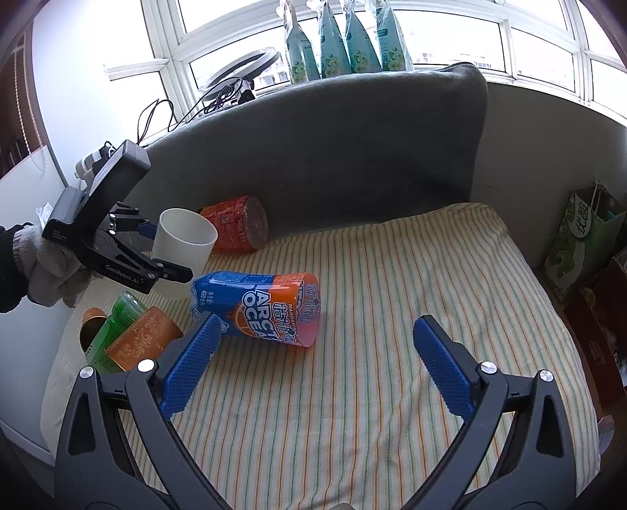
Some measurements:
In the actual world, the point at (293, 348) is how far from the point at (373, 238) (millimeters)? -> roughly 157 mm
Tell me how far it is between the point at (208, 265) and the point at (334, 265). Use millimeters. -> roughly 193 mm
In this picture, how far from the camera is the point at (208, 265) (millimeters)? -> roughly 340 mm
